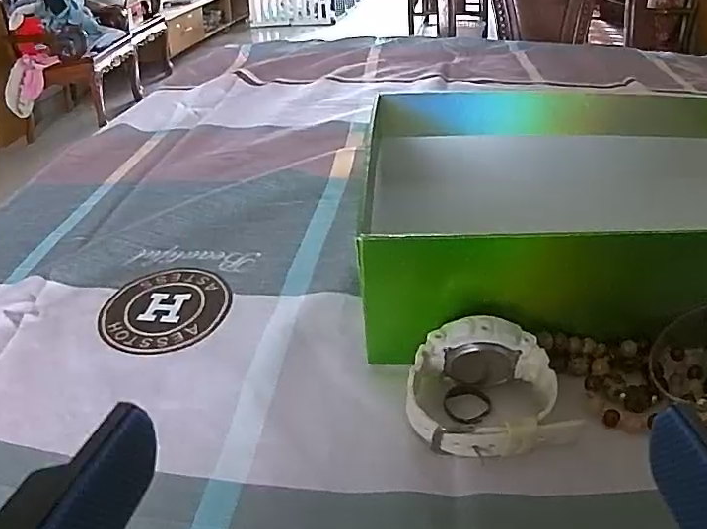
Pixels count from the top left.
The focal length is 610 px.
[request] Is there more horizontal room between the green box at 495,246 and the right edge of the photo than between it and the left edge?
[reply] no
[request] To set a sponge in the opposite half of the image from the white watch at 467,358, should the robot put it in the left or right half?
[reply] left
